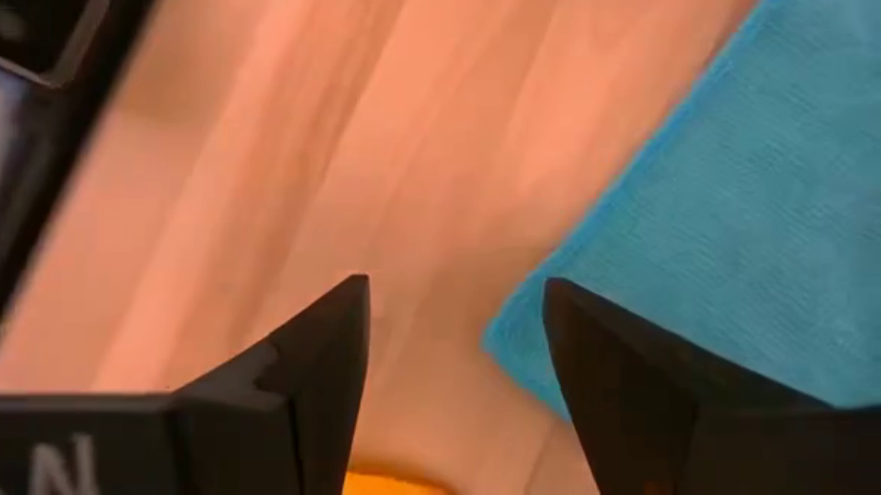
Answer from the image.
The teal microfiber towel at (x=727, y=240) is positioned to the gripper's right.
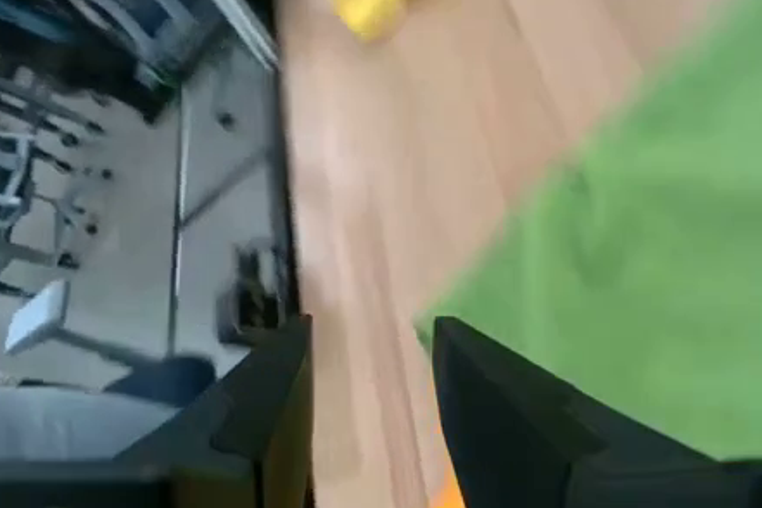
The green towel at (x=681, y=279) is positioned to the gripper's right.
